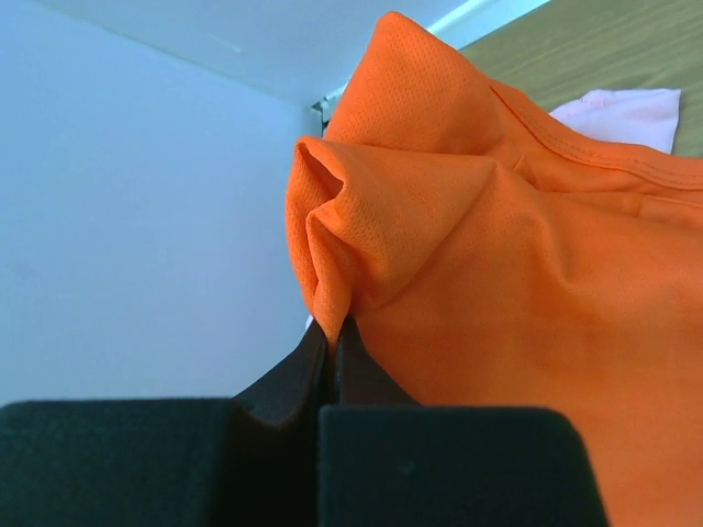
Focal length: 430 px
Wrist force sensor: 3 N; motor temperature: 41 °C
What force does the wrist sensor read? The wrist force sensor reads 3 N.
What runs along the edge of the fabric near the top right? A stitched seam runs along the edge of the orange fabric.
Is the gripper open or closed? Closed, pinching fabric
Estimate depth: point x=92, y=289. roughly 32.1 centimetres
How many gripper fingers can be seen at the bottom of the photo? Two dark gripper fingers can be seen.
Please tell me the depth of the orange cloth at x=516, y=264 as seen from the camera. roughly 17.3 centimetres
